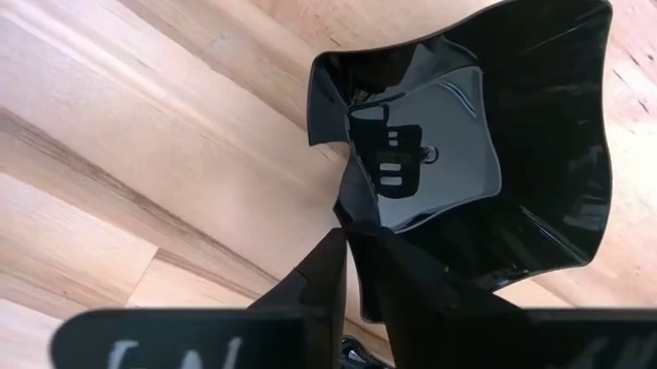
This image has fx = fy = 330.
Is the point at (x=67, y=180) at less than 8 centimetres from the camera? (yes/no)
no

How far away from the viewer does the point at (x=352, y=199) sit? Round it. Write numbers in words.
twelve centimetres

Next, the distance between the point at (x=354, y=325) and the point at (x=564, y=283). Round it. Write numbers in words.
ten centimetres

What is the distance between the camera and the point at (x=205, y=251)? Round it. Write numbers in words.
thirteen centimetres

